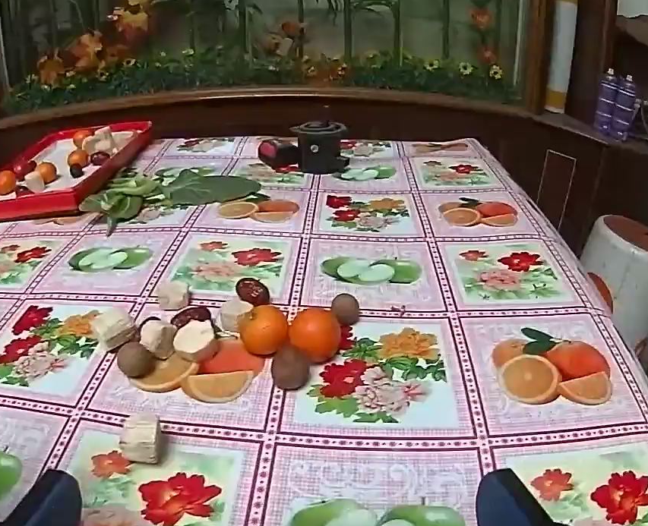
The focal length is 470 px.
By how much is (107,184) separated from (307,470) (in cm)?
42.2

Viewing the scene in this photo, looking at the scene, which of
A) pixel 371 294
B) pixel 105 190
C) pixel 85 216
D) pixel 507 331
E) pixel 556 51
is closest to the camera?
pixel 507 331

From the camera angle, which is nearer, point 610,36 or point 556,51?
point 610,36

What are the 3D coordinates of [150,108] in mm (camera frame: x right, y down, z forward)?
(-435, -416, 1118)

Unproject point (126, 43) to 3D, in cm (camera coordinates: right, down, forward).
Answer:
(-50.5, -61.6, 108.7)

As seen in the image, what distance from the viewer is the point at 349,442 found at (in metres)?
0.21

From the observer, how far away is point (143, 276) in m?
0.33

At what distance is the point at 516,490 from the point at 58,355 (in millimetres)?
266

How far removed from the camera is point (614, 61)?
1.05 metres

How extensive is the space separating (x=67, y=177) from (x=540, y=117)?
3.754 feet

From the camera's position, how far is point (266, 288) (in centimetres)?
30.3

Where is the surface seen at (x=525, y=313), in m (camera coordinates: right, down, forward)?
(0.137, 0.030, 0.295)

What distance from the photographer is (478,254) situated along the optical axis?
1.204 feet

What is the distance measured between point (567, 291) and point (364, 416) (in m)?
0.19

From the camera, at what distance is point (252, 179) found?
0.51 meters

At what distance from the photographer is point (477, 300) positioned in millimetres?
313

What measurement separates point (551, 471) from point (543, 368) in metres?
0.07

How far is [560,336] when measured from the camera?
0.27 metres

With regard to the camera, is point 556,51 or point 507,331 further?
point 556,51

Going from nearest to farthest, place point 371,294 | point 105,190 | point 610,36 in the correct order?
point 371,294 < point 105,190 < point 610,36

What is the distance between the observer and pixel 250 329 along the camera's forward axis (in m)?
0.26

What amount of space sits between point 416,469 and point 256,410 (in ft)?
0.28
